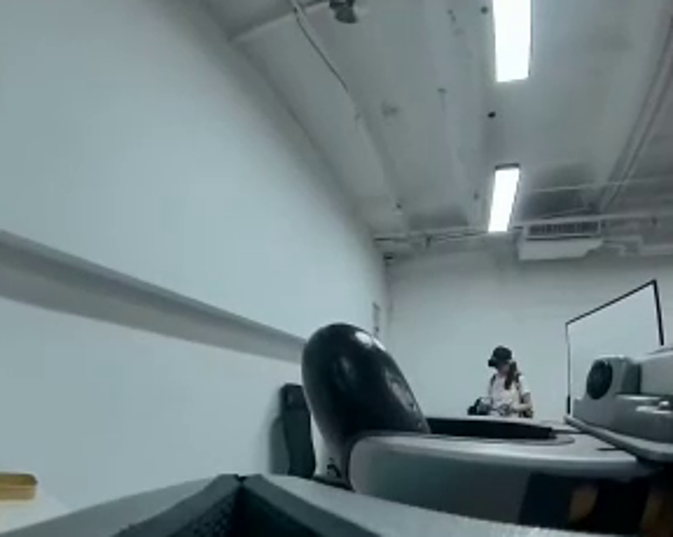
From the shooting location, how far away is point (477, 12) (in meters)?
2.059

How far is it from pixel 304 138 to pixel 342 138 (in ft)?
1.136

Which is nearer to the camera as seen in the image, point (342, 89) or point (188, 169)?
point (188, 169)

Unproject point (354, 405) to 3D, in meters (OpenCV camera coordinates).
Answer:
(0.008, 0.053, 0.135)

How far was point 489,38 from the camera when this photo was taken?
224.1cm

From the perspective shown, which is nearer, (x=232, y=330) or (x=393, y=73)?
(x=232, y=330)

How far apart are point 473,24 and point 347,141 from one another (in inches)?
51.22

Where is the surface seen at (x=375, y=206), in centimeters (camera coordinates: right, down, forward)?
(42.6, -67.2, 394.4)

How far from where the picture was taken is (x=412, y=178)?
3719 millimetres

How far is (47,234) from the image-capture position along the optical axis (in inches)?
30.91

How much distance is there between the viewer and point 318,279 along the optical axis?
2718mm

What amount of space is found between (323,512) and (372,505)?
12 millimetres

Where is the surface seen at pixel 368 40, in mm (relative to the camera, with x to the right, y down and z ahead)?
(275, -1527, 2256)

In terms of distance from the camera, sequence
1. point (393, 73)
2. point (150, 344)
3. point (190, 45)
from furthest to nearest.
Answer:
point (393, 73)
point (190, 45)
point (150, 344)

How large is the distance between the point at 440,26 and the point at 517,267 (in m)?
3.310

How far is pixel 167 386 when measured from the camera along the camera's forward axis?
4.370ft

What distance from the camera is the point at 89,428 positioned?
37.44 inches

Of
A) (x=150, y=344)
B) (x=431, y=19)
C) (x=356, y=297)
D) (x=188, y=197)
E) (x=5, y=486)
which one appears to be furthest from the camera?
(x=356, y=297)

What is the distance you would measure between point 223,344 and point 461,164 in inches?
113.89

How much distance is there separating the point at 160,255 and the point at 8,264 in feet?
1.795

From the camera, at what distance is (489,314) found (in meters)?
4.551

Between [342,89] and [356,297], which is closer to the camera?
[342,89]

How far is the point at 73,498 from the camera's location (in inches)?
32.63
